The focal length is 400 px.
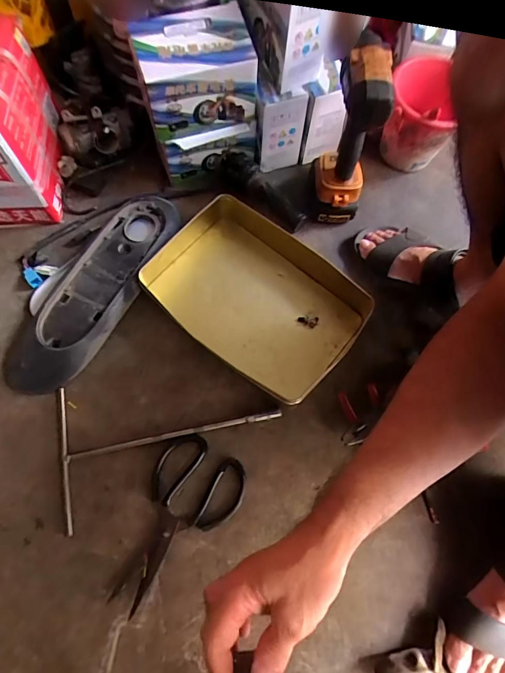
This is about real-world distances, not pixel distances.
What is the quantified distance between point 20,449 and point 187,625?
0.316 m

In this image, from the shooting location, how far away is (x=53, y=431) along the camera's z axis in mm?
562

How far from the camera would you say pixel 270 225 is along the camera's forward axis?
63.3cm

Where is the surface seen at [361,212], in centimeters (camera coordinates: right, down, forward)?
(19.1, -21.8, 70.5)

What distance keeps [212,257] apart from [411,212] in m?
0.373

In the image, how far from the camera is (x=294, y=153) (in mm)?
727

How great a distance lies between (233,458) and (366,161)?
21.59 inches

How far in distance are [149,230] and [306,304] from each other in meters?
0.291

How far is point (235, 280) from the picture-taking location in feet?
2.127

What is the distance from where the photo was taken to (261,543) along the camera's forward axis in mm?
521

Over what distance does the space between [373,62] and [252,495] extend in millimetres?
582

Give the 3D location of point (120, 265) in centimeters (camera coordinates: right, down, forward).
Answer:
(-20.6, -11.1, 62.3)

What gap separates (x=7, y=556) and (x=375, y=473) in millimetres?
477

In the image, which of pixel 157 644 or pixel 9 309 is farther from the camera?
pixel 9 309

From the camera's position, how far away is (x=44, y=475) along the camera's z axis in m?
0.538

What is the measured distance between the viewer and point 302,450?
1.838ft

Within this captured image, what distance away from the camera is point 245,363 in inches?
23.77

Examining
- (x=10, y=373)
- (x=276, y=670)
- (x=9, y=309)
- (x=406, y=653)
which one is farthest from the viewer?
(x=9, y=309)

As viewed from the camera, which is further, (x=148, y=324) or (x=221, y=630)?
(x=148, y=324)

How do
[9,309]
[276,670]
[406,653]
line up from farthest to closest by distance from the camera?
[9,309] → [406,653] → [276,670]

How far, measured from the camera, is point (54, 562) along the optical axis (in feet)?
1.647

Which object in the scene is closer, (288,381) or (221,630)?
(221,630)

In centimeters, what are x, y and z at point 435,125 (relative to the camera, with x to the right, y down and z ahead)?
(29.3, -33.9, 64.2)
